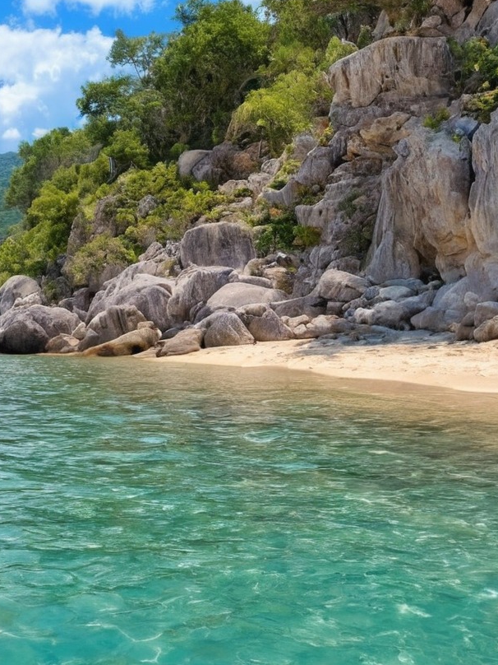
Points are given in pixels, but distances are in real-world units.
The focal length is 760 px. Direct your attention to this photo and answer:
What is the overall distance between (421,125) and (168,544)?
26.3 metres

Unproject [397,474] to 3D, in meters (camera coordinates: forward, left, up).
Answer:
(10.63, -2.04, -1.97)

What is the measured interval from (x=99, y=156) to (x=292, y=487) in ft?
195

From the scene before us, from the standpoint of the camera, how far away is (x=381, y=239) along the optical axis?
3207 centimetres

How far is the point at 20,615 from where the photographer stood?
232 inches

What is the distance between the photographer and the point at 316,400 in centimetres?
1796

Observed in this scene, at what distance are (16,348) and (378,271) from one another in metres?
22.6

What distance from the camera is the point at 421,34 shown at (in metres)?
37.4

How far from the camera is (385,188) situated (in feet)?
103

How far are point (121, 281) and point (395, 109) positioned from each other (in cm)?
1739

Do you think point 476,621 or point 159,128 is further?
point 159,128

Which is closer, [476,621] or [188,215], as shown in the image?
[476,621]

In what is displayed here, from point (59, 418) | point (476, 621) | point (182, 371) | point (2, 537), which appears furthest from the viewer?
point (182, 371)

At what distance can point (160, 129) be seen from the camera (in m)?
63.5

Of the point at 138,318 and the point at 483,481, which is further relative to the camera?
the point at 138,318

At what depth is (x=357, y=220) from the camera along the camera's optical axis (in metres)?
34.7

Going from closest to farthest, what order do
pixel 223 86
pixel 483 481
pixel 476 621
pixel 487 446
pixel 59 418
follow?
pixel 476 621
pixel 483 481
pixel 487 446
pixel 59 418
pixel 223 86

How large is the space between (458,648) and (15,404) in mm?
15158

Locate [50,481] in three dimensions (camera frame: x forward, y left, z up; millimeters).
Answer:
(10247, 2757, -2069)

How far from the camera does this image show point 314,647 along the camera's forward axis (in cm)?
550

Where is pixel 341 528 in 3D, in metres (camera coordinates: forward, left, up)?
(8.23, -1.00, -2.13)

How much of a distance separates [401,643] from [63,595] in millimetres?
2825

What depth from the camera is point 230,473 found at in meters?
10.7
